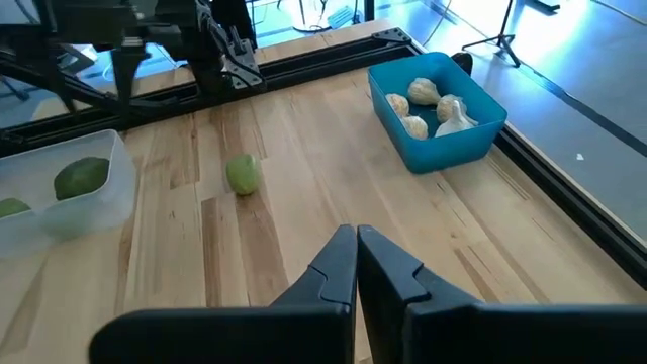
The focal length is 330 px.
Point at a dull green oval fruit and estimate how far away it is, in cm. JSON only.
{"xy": [241, 166], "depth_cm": 42.1}
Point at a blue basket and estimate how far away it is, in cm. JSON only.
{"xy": [430, 155], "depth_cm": 39.8}
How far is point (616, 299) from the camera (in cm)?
30.1
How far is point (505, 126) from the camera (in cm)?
44.8
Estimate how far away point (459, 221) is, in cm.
37.5
